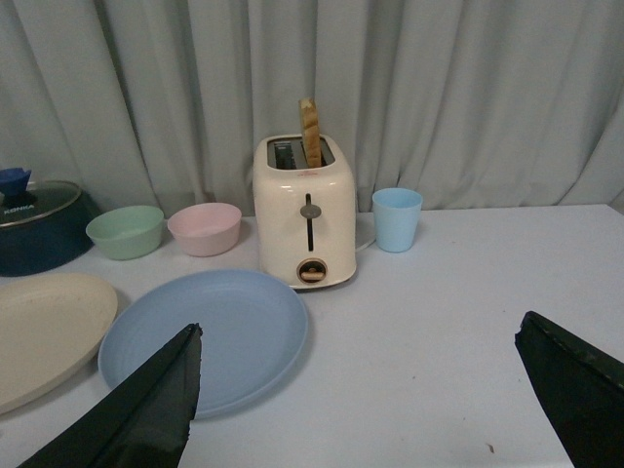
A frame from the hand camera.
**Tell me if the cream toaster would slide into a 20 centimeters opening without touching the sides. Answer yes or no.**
Yes

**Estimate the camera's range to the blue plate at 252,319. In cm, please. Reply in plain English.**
It's 48.9 centimeters away.

